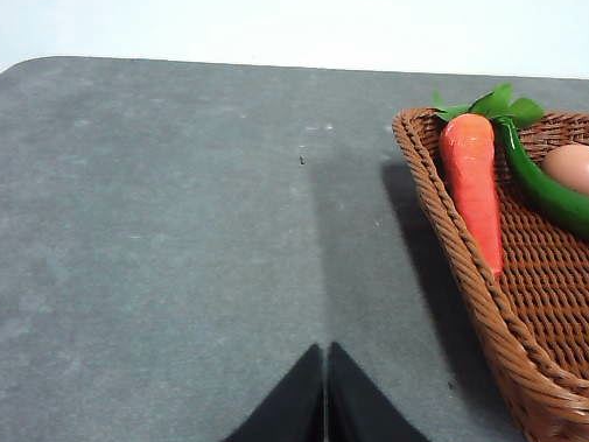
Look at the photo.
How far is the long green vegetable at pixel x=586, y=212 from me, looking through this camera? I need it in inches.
13.7 inches

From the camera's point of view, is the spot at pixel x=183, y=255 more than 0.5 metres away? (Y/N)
N

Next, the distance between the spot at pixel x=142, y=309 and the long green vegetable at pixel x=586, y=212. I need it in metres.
0.291 metres

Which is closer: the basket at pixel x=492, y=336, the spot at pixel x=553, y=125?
the basket at pixel x=492, y=336

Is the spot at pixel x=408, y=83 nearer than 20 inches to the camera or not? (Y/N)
N

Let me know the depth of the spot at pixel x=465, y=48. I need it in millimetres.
709 millimetres

